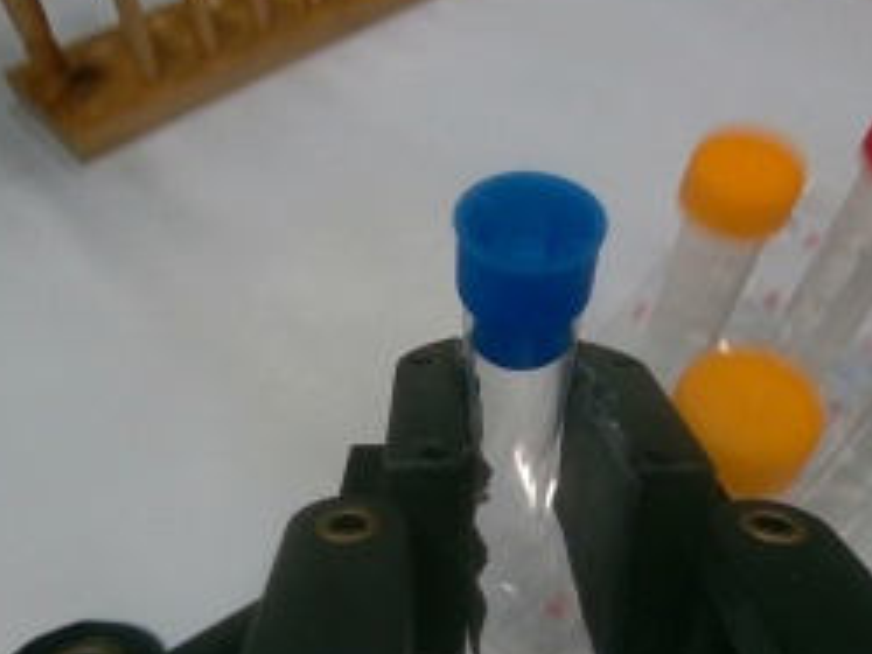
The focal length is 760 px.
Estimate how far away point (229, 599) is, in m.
0.211
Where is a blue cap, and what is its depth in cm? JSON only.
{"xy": [530, 218], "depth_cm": 7.4}
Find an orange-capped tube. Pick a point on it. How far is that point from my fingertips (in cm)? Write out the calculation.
Where the fingertips would meet: at (500, 410), depth ≈ 11.2 cm
Orange-capped tube: at (747, 403), depth ≈ 10.6 cm
Ahead = object depth - fingertip depth = 10.6 - 11.2 = -0.6 cm
Right of the fingertips ≈ 3.4 cm
Down from the fingertips ≈ -0.1 cm
Straight-line distance = √(ahead² + right² + down²) = √((-0.6)² + 3.4² + (-0.1)²) = 3.5 cm
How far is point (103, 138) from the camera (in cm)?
32.4
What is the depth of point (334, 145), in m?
0.333
